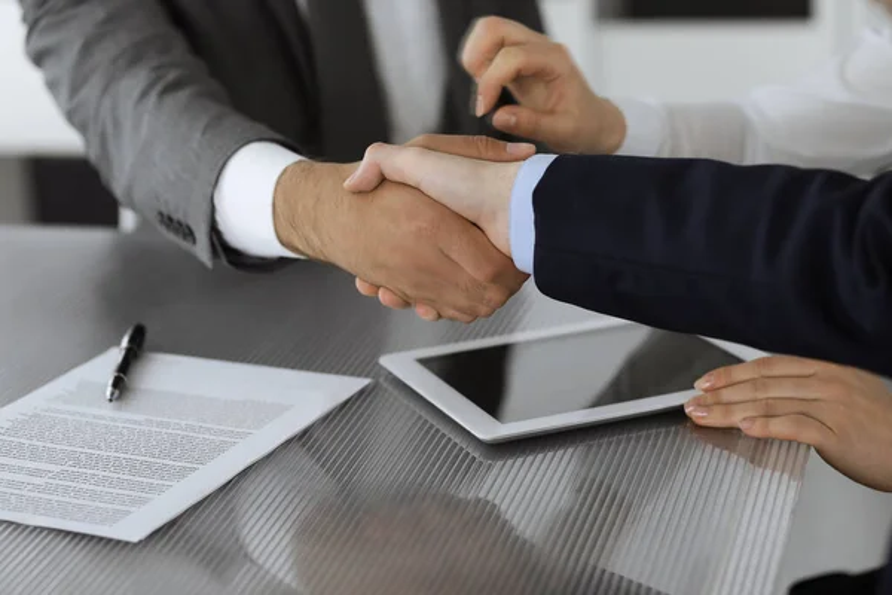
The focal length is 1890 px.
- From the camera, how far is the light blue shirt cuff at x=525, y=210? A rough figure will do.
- 1.29 m
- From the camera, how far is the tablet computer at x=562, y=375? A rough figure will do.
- 1.32 m
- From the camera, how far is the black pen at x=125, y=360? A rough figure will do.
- 1.34 m
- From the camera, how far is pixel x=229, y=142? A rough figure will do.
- 1.50 m
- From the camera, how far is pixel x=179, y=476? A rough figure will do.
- 1.18 m
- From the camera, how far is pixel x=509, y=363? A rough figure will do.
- 1.35 m
